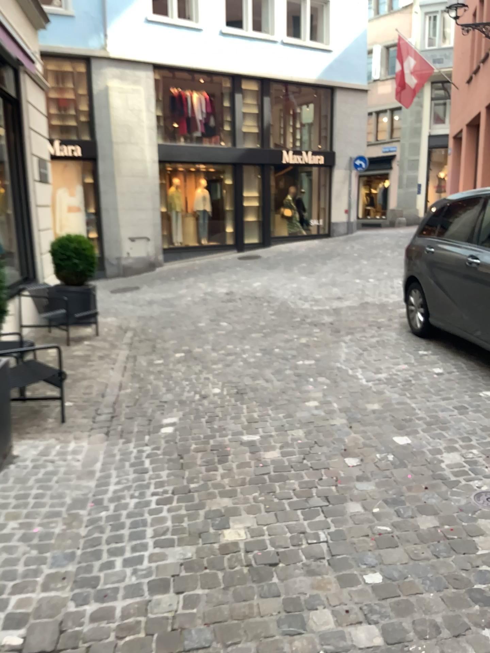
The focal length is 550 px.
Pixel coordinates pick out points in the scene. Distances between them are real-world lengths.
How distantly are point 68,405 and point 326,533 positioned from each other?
272 cm

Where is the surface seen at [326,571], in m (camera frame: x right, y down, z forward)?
(0.33, 1.01, 2.20)

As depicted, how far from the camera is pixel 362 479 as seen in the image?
9.59 feet

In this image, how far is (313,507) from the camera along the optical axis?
268 cm

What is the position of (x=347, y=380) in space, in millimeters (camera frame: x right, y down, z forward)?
(860, 507, 4605)

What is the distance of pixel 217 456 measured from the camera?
3355 millimetres

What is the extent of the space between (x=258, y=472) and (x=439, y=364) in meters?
2.40

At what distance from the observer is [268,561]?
229cm

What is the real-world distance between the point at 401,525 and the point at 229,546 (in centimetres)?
77

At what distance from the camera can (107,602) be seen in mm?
2135

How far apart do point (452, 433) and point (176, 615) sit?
2.10m

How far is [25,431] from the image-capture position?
12.9 feet

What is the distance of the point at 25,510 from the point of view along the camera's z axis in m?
2.85

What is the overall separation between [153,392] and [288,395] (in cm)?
116

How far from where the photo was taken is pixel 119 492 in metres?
2.98

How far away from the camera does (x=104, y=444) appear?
3.68m

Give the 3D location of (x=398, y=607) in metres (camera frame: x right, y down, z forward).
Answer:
(0.56, 1.04, 2.00)
